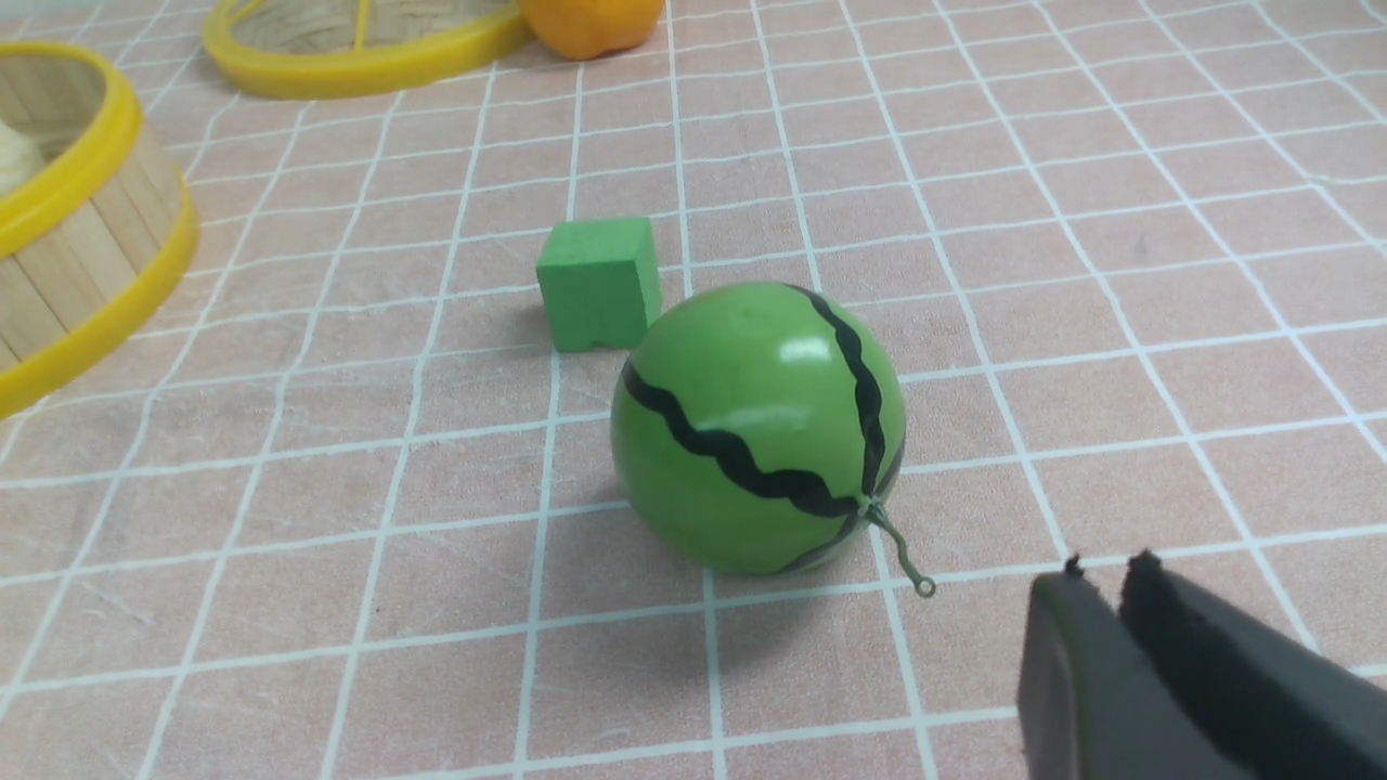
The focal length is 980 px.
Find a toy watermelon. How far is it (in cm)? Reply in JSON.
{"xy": [759, 407], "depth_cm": 22.6}
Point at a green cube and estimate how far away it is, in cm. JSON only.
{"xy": [594, 269], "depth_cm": 32.6}
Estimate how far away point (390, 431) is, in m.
0.331
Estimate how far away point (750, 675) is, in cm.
24.9
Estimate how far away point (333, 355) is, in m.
0.365
